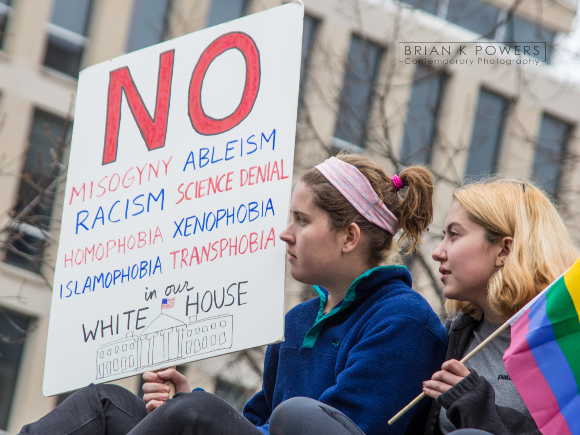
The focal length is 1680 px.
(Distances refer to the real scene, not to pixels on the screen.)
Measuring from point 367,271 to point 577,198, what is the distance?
43.3ft

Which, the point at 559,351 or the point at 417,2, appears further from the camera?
the point at 417,2

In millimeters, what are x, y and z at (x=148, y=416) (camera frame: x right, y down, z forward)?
(-380, 535, 4531)

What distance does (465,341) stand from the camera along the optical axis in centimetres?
556

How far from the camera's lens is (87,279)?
6300 millimetres

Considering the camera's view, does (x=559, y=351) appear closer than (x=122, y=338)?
Yes

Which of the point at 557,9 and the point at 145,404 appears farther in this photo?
the point at 557,9

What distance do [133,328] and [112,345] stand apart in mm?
114

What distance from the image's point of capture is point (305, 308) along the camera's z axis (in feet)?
20.6

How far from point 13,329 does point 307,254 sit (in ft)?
60.0

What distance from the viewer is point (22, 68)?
24.3m

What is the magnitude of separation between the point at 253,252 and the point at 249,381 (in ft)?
64.8

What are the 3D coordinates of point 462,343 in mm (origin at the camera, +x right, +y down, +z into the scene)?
(567, 416, 5548)

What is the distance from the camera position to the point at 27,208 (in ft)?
36.2

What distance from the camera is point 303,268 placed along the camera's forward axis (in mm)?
5754

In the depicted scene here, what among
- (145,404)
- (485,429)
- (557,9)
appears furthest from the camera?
(557,9)

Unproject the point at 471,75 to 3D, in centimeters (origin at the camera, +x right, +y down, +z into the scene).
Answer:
(326, -255, 3025)

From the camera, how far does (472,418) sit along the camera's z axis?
455 cm

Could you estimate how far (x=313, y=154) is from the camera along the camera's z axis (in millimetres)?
16922

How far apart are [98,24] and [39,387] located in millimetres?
5509

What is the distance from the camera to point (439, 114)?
16.4 metres

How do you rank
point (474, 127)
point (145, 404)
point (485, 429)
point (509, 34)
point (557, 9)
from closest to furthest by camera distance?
point (485, 429) → point (145, 404) → point (509, 34) → point (557, 9) → point (474, 127)

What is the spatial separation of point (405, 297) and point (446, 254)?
0.22 meters
